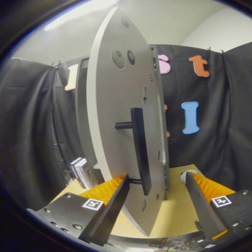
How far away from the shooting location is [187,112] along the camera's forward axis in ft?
2.694

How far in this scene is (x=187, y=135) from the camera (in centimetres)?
85.1

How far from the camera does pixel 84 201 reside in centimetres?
7.6

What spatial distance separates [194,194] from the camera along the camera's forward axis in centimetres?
8.8

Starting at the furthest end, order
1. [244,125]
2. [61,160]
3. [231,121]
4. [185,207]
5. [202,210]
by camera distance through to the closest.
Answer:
[61,160] → [231,121] → [244,125] → [185,207] → [202,210]

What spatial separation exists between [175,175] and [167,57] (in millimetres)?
1125

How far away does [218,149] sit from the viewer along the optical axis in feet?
2.670

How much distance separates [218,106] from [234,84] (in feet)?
1.007

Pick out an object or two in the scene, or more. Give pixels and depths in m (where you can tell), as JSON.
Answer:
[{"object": "cabinet door", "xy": [116, 140]}, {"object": "small box", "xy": [80, 172], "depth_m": 0.720}, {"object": "table", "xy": [176, 214], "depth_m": 0.380}]

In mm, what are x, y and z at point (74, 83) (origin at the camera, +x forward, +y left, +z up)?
(865, 475, 412)

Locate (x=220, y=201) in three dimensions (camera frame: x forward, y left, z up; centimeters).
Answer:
(4.8, -7.0, -7.2)

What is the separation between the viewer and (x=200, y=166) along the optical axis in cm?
87.1

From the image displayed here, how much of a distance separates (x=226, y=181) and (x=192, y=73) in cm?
132.0

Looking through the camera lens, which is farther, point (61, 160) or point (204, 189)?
point (61, 160)

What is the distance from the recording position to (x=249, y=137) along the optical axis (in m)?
0.497

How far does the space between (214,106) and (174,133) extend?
455mm

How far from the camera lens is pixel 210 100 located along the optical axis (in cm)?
76.7
